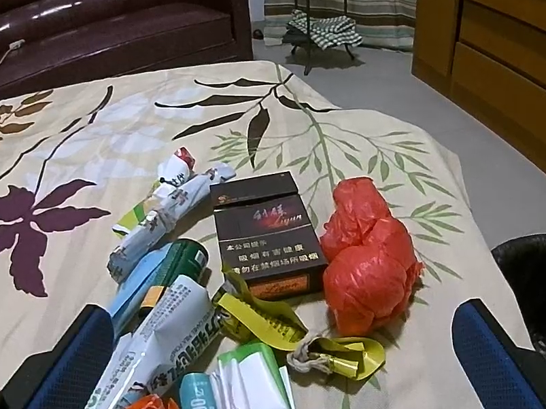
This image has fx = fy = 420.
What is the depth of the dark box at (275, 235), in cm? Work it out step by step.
True size ~ 5.5 cm
Edges: (219, 247), (313, 228)
Size in the image = sqrt((313 - 219)**2 + (247 - 228)**2) = 96 px
Depth = focal length * true size / size in the image = 420 * 5.5 / 96 = 24.1 cm
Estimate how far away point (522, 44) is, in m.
1.212
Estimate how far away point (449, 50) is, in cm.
162.0
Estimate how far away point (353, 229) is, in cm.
21.7
